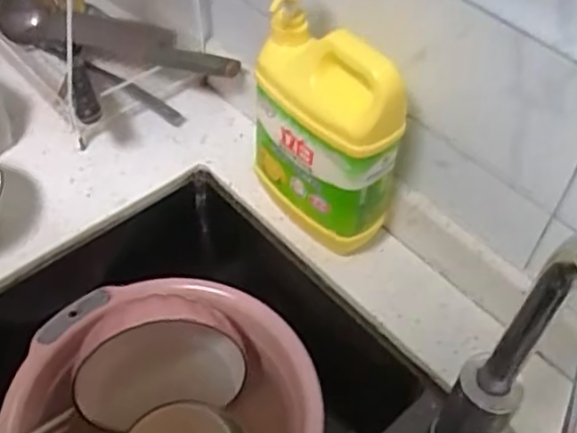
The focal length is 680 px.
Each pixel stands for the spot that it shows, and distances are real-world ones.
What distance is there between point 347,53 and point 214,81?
319mm

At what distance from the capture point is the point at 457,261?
0.65 metres

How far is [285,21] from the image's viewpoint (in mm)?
589

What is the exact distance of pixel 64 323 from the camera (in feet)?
2.40

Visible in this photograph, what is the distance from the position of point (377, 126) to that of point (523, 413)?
10.03 inches

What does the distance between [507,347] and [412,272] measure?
0.21m

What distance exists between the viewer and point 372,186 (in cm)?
59.8

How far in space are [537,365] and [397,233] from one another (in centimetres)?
20.6

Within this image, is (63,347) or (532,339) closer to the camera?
(532,339)

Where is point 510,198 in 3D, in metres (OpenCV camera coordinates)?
(0.193, -0.016, 0.587)

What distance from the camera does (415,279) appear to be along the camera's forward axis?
670 mm

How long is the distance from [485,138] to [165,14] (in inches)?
18.39

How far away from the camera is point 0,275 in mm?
668

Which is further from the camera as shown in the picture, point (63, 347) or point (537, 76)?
point (63, 347)

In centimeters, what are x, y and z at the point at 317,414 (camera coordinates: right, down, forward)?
(3.2, 21.6, 75.1)

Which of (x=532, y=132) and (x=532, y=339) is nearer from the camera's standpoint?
(x=532, y=339)

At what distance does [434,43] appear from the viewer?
560 millimetres

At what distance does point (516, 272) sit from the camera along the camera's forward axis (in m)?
0.60

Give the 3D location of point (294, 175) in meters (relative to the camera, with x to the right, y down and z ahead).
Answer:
(0.006, -0.040, 0.645)

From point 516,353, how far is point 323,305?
354mm

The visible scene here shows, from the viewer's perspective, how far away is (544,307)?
1.333ft

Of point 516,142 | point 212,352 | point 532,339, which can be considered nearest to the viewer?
point 532,339

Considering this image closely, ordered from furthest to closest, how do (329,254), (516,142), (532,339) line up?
1. (329,254)
2. (516,142)
3. (532,339)
